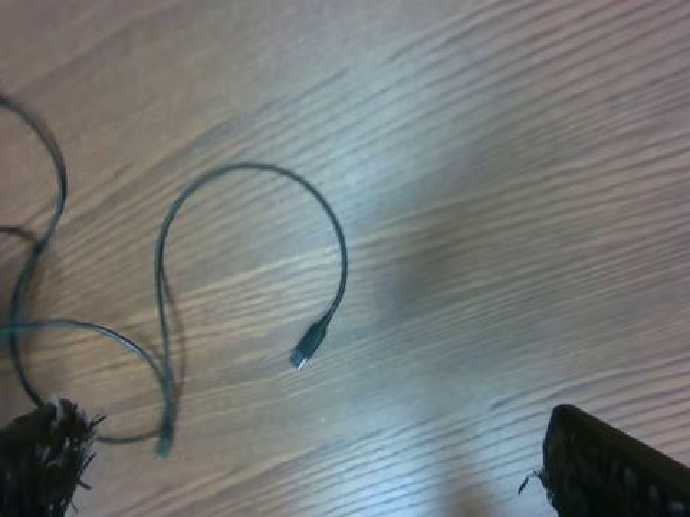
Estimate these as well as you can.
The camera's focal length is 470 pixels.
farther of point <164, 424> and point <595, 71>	Point <164, 424>.
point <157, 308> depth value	39.9 cm.
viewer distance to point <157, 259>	39.1 cm.
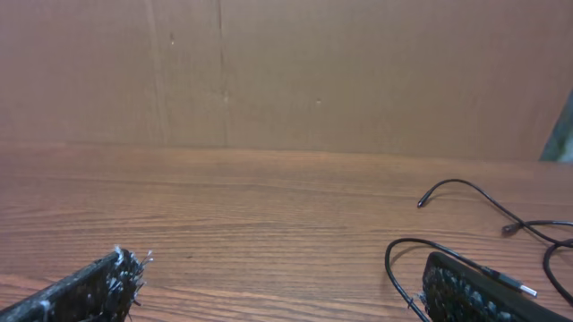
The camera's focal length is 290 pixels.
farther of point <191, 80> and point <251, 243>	Point <191, 80>.
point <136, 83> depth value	60.8 cm.
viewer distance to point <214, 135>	64.3 cm.
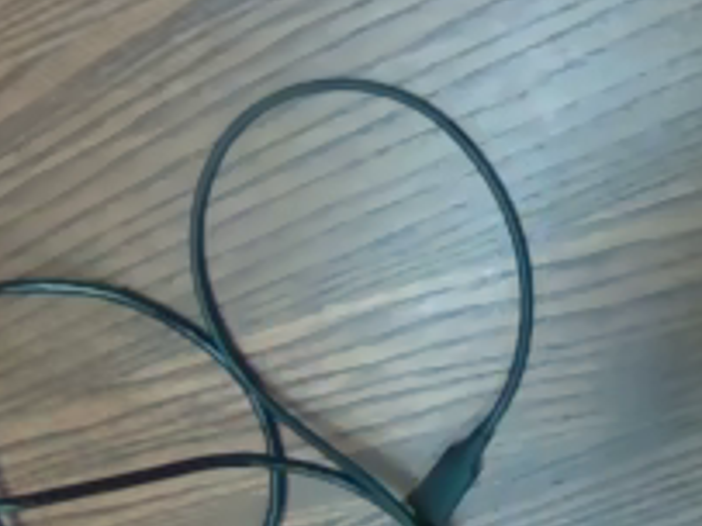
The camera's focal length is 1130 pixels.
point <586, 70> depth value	36.3 cm.
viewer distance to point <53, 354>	42.6 cm.
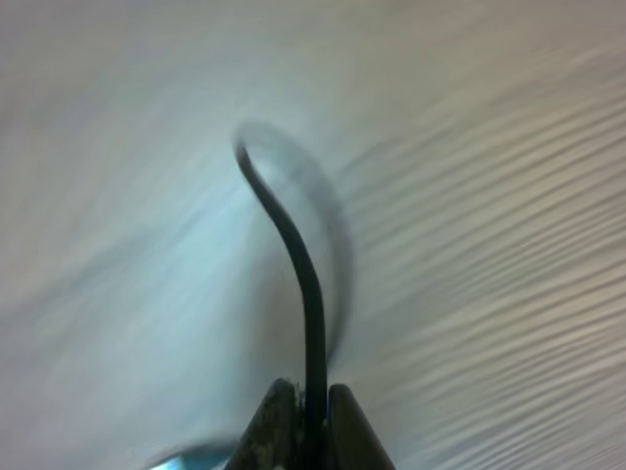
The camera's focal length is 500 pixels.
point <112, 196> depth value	30.3 cm.
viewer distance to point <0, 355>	29.3 cm.
